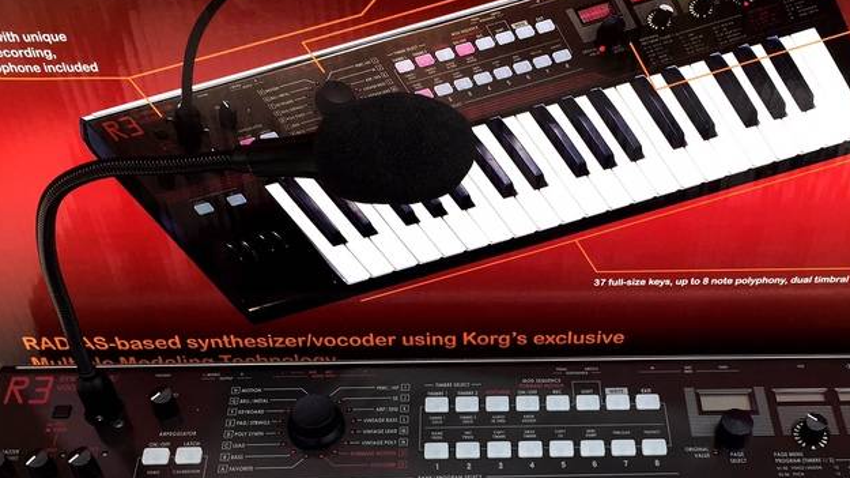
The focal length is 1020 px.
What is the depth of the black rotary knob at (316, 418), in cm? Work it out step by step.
Edges: (316, 392), (316, 451)
True span ~ 3.4 cm
Span in pixels = 451 - 392 = 59 px
Distance = focal length * true span / span in pixels = 1020 * 3.4 / 59 = 58.8 cm
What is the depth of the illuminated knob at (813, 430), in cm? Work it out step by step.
Edges: (792, 430), (830, 430)
True span ~ 2.2 cm
Span in pixels = 830 - 792 = 38 px
Distance = focal length * true span / span in pixels = 1020 * 2.2 / 38 = 59.1 cm
